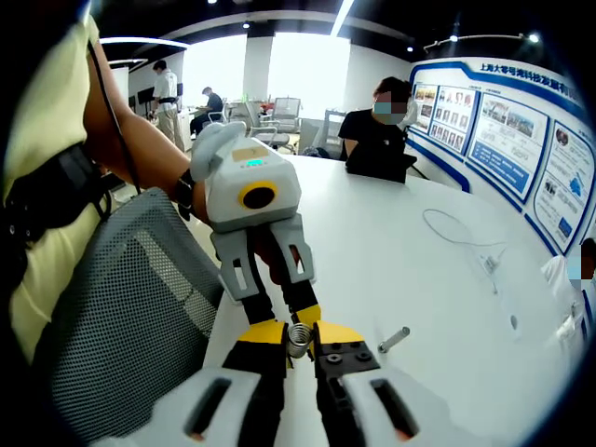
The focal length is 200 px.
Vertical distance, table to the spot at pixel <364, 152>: 8.4 centimetres
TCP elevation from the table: 10.8 centimetres
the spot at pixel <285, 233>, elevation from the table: 12.5 centimetres
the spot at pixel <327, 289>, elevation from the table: 0.0 centimetres
